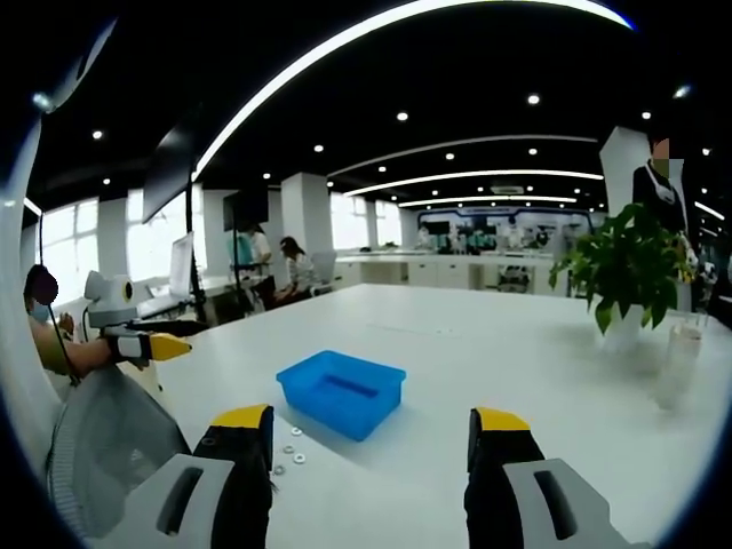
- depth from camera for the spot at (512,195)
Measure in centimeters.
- 460.3 cm
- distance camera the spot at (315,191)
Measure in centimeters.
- 413.7 cm
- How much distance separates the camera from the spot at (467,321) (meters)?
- 0.682 m
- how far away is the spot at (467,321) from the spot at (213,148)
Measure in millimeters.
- 3314 mm
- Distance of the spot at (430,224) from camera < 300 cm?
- No
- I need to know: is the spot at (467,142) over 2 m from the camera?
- Yes
